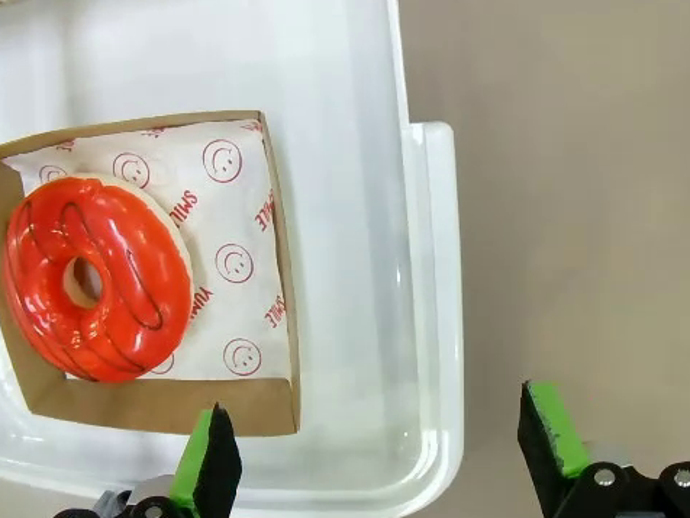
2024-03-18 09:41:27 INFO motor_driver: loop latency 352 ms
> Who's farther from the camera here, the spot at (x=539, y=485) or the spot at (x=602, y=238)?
spot at (x=602, y=238)
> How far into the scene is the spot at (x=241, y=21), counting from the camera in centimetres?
19.7
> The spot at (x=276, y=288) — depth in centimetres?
22.6
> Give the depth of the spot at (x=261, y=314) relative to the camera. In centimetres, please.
23.1
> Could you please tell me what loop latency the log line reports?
The log line reports a loop latency of 352 ms.
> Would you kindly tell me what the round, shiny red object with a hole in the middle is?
It looks like a donut, possibly a toy one, with red icing.
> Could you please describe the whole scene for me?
An open cardboard box lined with printed paper holds a ring-shaped item with red icing, and it sits in a white plastic tray. The tray rests on a plain beige surface. Two black and green gripper fingers reach in from the bottom of the view.
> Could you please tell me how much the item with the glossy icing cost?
Sorry, the photo can't show that.
